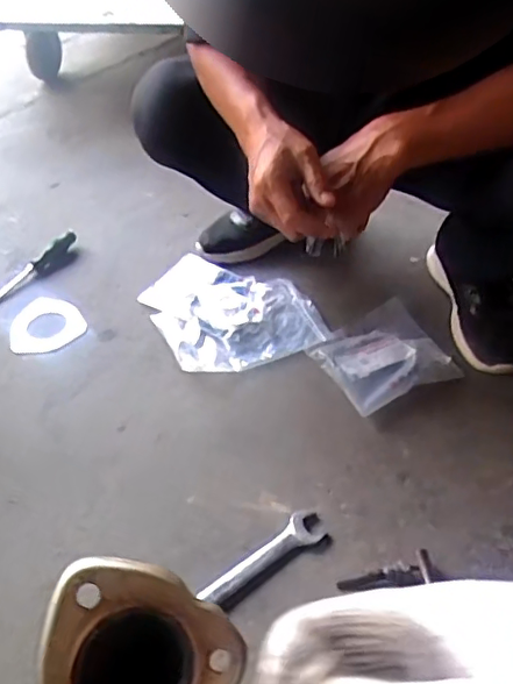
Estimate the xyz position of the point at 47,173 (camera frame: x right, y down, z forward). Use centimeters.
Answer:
(-43.9, -35.2, 133.0)

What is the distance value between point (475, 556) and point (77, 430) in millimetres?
495

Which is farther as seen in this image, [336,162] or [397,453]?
[397,453]

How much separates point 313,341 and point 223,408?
0.17 m

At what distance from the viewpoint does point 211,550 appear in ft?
2.39

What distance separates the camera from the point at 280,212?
0.61 m

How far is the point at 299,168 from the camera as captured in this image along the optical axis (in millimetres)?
619

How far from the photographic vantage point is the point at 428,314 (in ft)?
3.33

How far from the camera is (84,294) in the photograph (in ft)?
3.36

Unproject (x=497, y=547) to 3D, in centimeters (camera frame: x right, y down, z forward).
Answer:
(26.5, 22.6, 74.0)

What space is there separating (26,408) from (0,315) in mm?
210

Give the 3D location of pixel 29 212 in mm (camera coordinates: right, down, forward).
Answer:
(-434, -248, 1216)

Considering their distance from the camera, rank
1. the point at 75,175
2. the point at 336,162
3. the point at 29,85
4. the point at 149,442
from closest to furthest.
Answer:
1. the point at 336,162
2. the point at 149,442
3. the point at 75,175
4. the point at 29,85

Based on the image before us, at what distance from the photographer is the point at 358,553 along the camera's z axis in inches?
28.37

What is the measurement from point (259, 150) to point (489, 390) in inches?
18.35

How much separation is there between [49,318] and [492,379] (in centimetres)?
64.2

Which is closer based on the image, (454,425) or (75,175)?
(454,425)

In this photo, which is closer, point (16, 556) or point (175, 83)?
point (16, 556)

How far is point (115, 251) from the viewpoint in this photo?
1.15 m

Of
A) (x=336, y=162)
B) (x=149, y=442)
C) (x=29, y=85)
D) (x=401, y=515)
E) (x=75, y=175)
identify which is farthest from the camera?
(x=29, y=85)

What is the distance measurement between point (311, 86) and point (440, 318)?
1.310 feet

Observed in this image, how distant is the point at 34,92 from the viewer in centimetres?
164.0

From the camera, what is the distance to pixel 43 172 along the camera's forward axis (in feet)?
4.38
